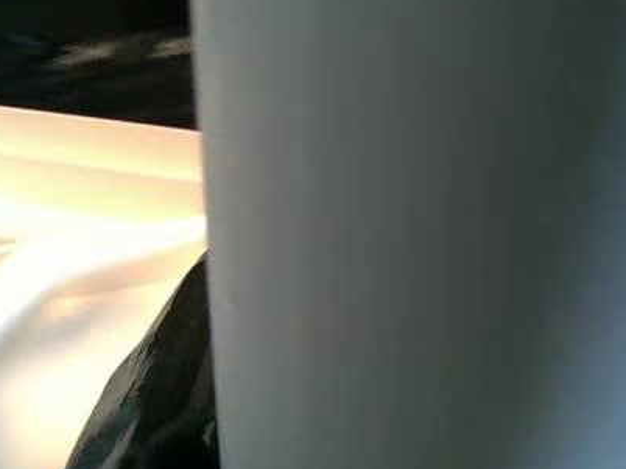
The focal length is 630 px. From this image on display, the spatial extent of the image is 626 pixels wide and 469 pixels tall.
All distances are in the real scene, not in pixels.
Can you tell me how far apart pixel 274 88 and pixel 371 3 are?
10 millimetres

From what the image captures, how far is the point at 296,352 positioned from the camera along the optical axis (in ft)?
0.20

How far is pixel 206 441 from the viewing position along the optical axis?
66 mm

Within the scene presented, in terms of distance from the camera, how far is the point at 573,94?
0.146 feet

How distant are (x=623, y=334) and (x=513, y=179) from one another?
0.02 metres

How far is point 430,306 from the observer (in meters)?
0.05

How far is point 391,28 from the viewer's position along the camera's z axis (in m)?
0.05

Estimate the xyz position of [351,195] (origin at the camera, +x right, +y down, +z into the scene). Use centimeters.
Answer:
(0.3, -0.3, 5.3)

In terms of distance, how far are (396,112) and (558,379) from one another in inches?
1.07

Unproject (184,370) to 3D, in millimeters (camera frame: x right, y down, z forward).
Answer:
(-14, 14, 69)

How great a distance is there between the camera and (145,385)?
0.07 metres

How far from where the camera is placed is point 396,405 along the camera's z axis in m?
0.06

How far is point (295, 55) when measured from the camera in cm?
4.9

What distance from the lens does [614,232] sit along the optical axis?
1.92 inches

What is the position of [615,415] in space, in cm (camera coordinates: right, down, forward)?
(2.7, 1.6, 5.6)
